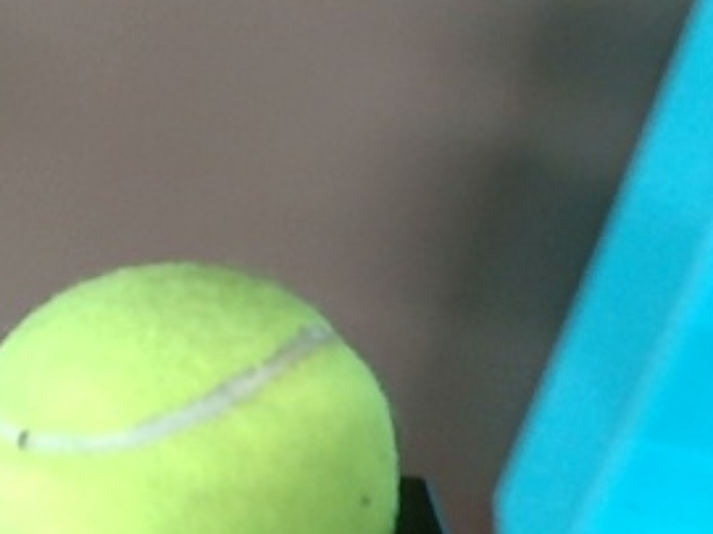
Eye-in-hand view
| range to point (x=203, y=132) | 39.4 centimeters |
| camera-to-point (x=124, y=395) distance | 12.8 centimeters |
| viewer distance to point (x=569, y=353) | 43.4 centimeters |
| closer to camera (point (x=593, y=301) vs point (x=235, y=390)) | point (x=235, y=390) |
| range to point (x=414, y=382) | 44.7 centimeters |
